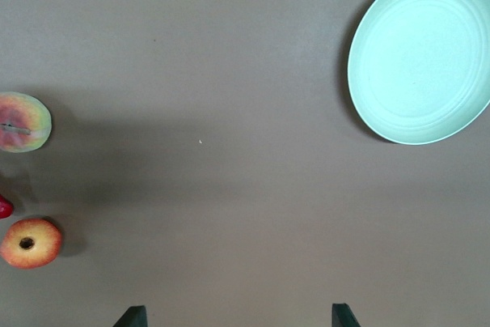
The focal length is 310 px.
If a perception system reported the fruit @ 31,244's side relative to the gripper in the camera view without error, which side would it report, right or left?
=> Left.
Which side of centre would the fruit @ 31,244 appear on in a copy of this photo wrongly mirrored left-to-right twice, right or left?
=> Left.
